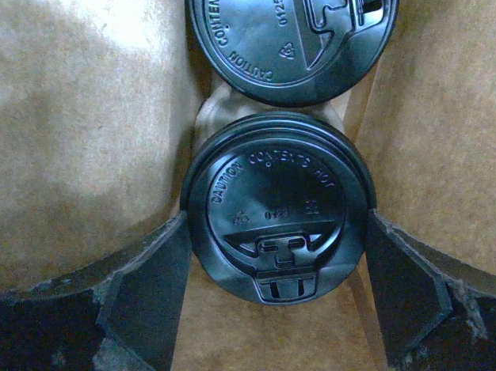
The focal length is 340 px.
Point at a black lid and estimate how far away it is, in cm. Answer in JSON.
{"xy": [292, 44], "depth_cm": 13.7}
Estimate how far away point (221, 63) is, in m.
0.140
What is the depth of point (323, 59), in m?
0.140
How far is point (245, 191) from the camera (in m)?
0.140
